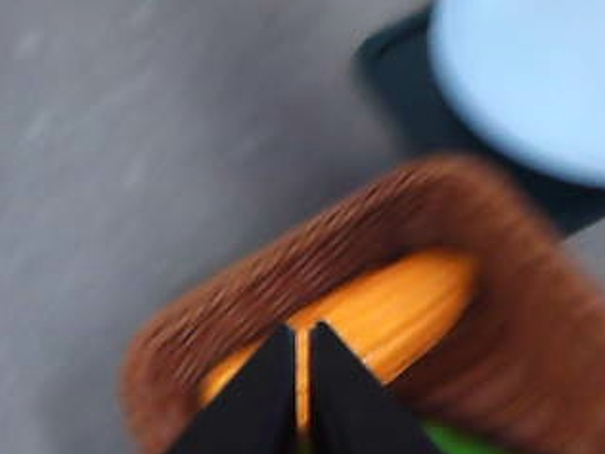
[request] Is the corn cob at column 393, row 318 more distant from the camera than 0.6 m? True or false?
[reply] false
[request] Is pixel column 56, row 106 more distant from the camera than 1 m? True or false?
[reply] false
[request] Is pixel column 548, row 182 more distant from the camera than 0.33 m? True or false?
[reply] true
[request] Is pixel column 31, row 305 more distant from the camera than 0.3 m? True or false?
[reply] true
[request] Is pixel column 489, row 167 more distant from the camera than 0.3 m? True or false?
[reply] true
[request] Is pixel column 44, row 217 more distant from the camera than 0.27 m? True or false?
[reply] true
